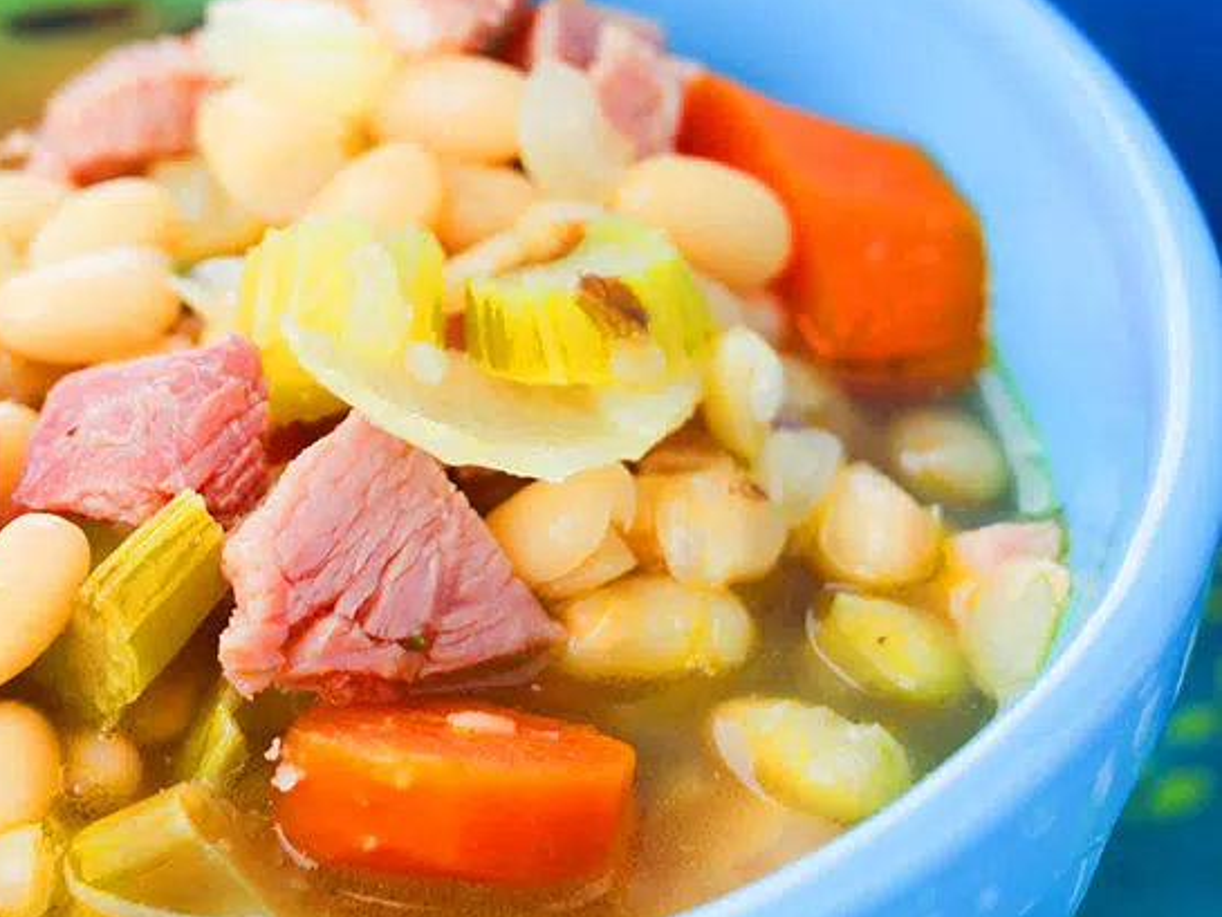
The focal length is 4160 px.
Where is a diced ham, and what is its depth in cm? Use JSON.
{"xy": [368, 572], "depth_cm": 29.3}
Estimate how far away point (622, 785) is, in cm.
29.2
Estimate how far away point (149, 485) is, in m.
0.299
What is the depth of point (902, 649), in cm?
31.0
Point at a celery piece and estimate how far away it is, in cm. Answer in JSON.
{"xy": [196, 902], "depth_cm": 28.6}
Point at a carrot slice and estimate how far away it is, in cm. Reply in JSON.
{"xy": [454, 792], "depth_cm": 28.7}
